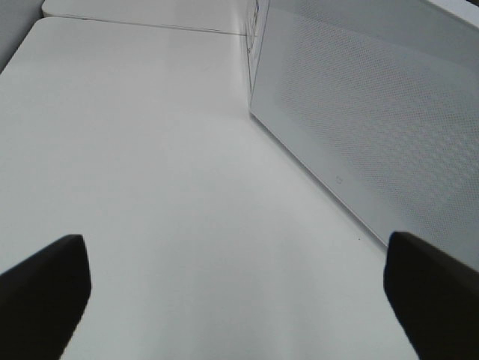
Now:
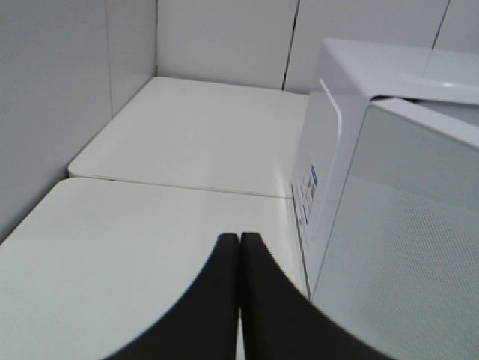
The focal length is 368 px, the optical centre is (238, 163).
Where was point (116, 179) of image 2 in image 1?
[89, 19]
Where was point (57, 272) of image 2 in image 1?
[56, 87]
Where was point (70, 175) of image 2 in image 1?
[45, 15]
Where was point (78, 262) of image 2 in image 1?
[71, 80]
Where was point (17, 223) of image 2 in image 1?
[11, 54]
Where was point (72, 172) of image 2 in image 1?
[47, 12]
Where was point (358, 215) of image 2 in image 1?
[279, 24]
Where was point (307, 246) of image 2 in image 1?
[251, 64]
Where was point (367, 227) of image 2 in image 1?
[284, 32]
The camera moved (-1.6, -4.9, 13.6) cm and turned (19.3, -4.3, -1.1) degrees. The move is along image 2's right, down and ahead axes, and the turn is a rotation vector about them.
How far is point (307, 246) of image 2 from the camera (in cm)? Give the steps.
Same point in image 1: (251, 64)
Lens distortion: small
Corrected for the turn = (251, 64) rotated by (-19.3, 4.3, 1.1) degrees = (279, 191)
Disparity in y = 191 - 246 = -55 px
Pixels from centre = 191 - 163 = 28 px
Depth = (focal length * move down - pixels from centre * move ahead) / disparity = (368 * (-4.9) - 28 * 13.6) / (-55) = (-1803.2 - 380.8) / (-55) = -2184 / (-55) = 39.7 cm
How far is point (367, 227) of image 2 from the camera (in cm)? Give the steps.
Same point in image 1: (284, 32)
Lens distortion: small
Corrected for the turn = (284, 32) rotated by (-19.3, 4.3, 1.1) degrees = (310, 162)
Disparity in y = 162 - 227 = -65 px
Pixels from centre = 162 - 163 = -1 px
Depth = (focal length * move down - pixels from centre * move ahead) / disparity = (368 * (-4.9) - (-1) * 13.6) / (-65) = (-1803.2 - (-13.6)) / (-65) = -1789.6 / (-65) = 27.5 cm
